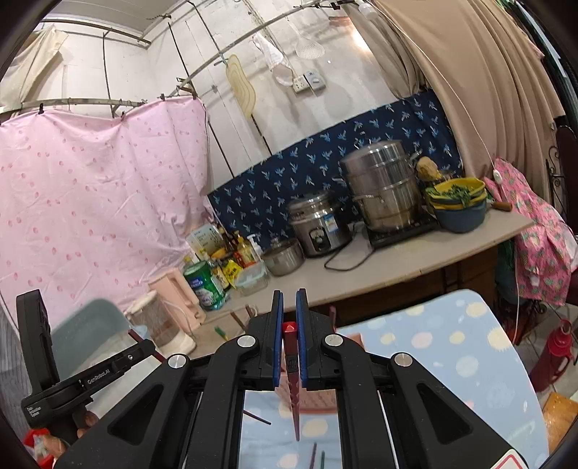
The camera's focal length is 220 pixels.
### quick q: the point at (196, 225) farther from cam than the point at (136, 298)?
Yes.

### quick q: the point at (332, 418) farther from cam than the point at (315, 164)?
No.

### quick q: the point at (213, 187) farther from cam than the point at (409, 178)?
Yes.

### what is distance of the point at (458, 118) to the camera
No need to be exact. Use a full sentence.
Relative to the camera, the point at (458, 118) sits at a depth of 70 cm.

